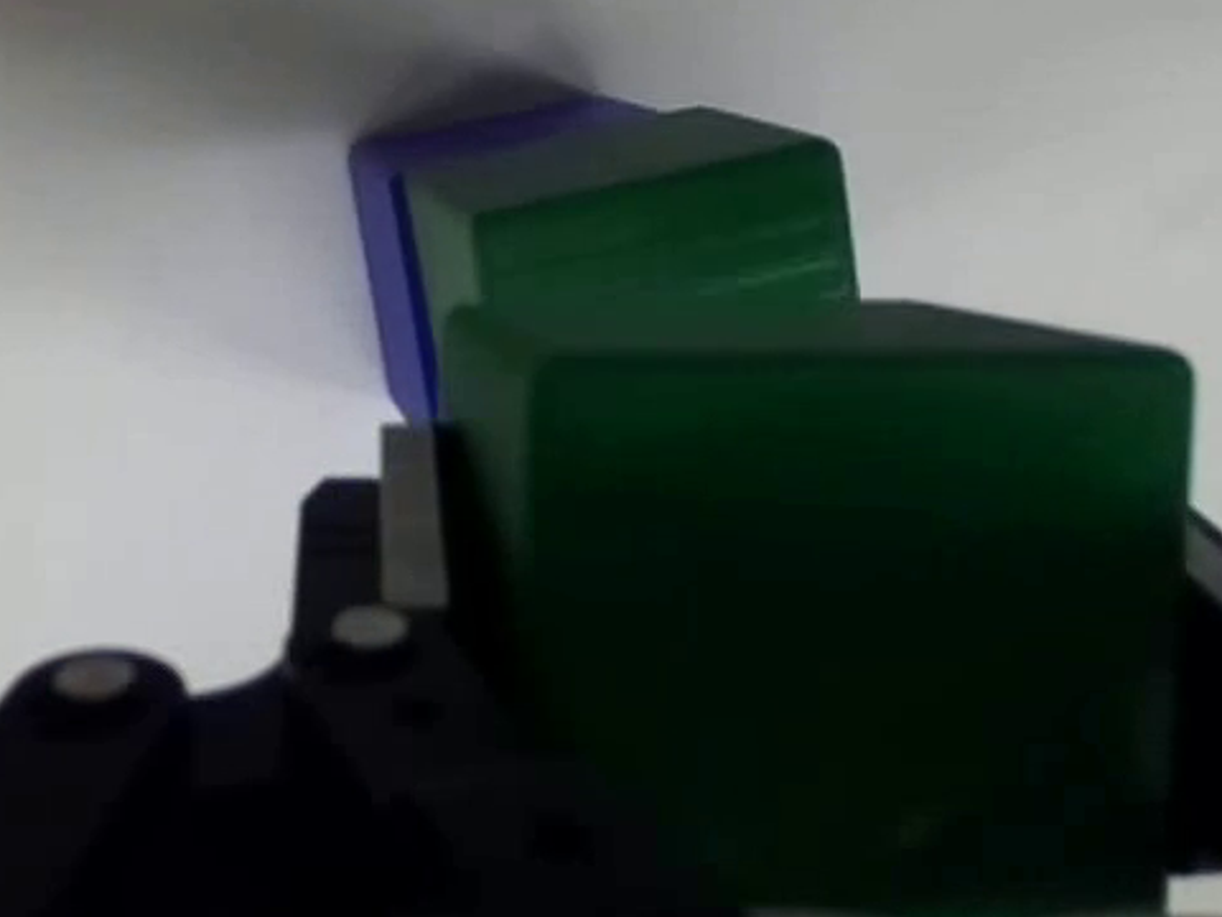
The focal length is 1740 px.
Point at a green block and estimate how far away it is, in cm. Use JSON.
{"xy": [826, 503], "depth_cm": 13.1}
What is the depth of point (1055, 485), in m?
0.133
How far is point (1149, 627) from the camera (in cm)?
13.4
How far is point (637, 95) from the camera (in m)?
0.322
